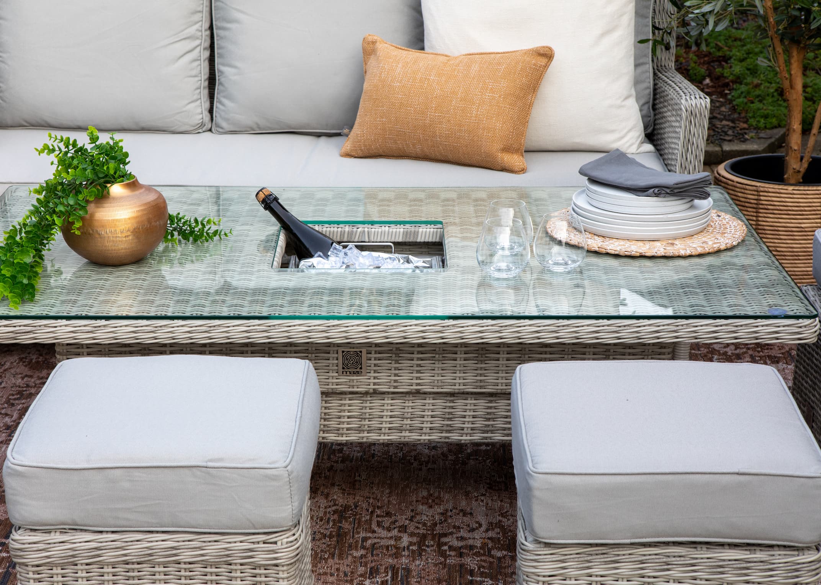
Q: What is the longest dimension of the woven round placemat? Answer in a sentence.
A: End to end, the woven round placemat spans about 37 cm.
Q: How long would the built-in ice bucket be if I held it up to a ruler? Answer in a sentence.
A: Along its longest axis, the built-in ice bucket measures 34 cm.
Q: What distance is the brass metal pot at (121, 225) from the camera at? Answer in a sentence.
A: Seen from the camera, the brass metal pot at (121, 225) lies at a depth of 227 cm.
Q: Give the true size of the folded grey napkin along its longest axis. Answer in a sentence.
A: In real life, the folded grey napkin is about 24 cm long.
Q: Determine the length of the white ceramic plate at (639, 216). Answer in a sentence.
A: A ruler laid along the white ceramic plate at (639, 216) would read about 26 cm.
